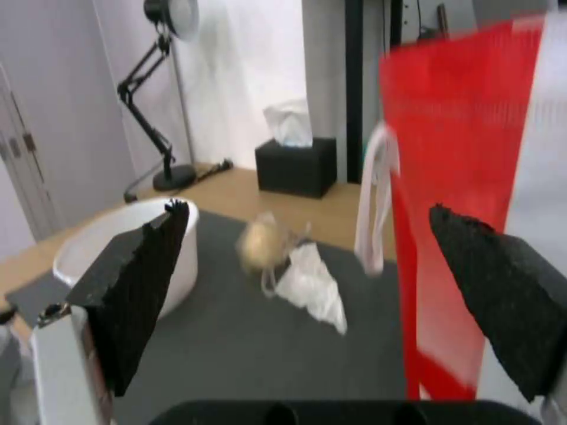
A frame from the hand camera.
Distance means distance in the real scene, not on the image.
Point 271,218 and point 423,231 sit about 14.9 inches from each other.
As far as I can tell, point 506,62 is 4.6 inches from the camera.
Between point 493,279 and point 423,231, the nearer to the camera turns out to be point 493,279.
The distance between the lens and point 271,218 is 21.2 inches.
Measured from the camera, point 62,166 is 41.5 inches away.
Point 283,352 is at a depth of 15.3 inches.
